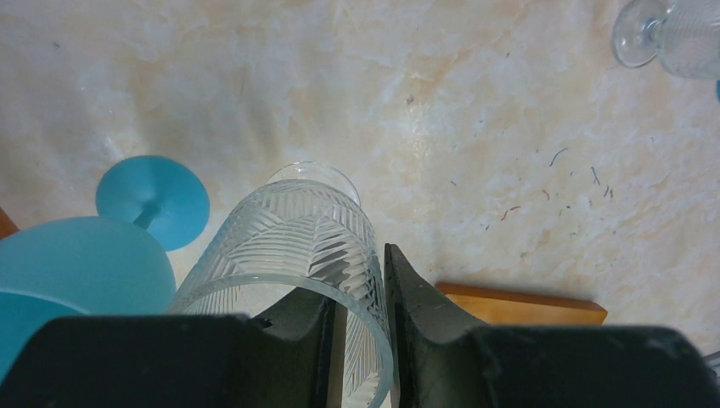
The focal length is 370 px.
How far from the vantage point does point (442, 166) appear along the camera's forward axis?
1.025ft

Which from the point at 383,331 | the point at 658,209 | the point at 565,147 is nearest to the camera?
the point at 383,331

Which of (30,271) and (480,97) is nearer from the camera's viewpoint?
(30,271)

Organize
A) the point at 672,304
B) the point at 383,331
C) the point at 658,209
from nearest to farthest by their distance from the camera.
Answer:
the point at 383,331 → the point at 658,209 → the point at 672,304

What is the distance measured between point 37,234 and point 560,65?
1.166 feet

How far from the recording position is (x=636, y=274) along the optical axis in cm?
42.4

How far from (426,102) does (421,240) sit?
12.3 centimetres

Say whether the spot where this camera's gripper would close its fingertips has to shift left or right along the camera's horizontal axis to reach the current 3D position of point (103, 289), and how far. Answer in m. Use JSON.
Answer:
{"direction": "left", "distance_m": 0.094}

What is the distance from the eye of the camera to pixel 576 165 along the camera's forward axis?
1.131 ft

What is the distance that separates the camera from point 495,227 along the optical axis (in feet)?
1.15

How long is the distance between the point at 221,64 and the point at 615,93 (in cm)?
33.2

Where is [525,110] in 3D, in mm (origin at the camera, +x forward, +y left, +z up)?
(311, -135, 80)

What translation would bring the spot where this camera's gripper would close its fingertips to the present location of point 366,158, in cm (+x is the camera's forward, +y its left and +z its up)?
(14.5, 0.0, 5.6)

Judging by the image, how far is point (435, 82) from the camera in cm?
28.4

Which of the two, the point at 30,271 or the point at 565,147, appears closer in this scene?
the point at 30,271

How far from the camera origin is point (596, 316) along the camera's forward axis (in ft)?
1.32

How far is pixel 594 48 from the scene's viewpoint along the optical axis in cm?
30.5

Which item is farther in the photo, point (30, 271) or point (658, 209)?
point (658, 209)

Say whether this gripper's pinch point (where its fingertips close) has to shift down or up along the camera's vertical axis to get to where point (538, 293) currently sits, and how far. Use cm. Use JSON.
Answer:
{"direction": "down", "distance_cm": 7.8}

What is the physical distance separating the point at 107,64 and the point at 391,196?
0.720ft

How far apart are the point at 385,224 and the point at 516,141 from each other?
0.14 m

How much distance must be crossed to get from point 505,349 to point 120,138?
0.29 metres

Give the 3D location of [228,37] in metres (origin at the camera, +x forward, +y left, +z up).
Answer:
(0.241, 0.091, 0.110)

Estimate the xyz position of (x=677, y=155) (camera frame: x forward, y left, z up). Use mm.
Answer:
(370, -319, 50)

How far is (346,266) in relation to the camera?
0.10m

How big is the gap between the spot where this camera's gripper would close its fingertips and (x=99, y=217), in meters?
0.13

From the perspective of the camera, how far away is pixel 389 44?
26.5 centimetres
